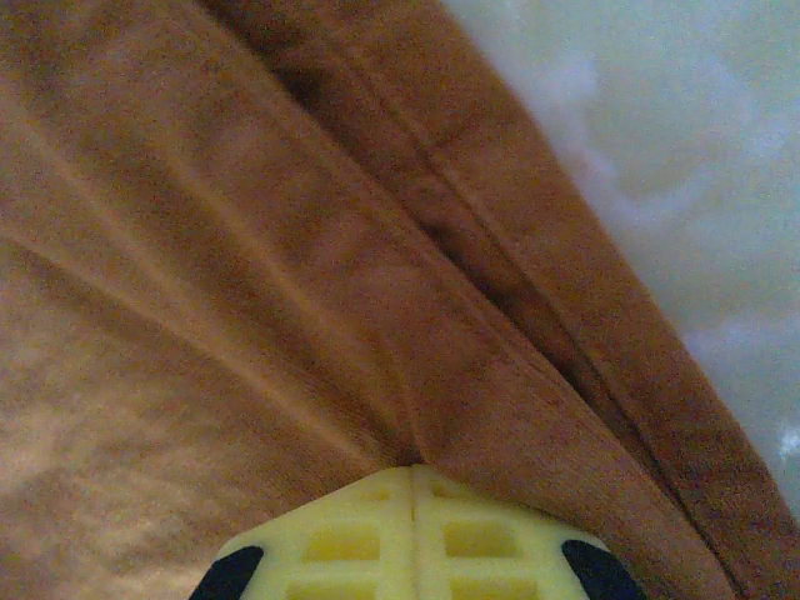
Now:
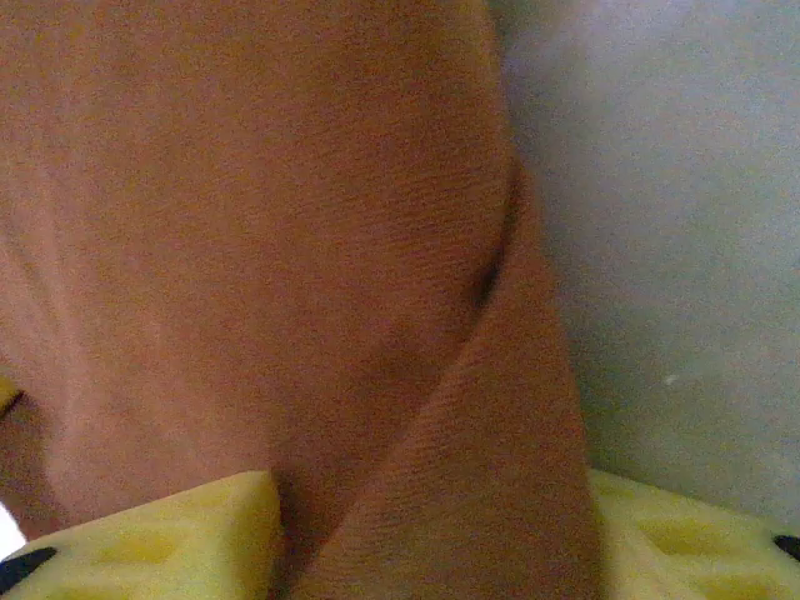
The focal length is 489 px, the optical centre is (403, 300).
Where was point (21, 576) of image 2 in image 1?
on the gripper
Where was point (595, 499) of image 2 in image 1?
on the gripper
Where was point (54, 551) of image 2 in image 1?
on the gripper
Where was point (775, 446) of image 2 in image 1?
out of view
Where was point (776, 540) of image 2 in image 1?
on the gripper
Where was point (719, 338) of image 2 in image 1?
out of view
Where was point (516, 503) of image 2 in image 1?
out of view
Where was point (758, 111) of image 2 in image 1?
out of view
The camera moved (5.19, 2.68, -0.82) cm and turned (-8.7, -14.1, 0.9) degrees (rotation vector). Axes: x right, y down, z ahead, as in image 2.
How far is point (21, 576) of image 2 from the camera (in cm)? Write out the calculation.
In image 1: it moves with the camera, so can't triangulate
Depth by eye ~ 5.8 cm
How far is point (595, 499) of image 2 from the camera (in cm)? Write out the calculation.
In image 1: it moves with the camera, so can't triangulate
Depth by eye ~ 7.5 cm
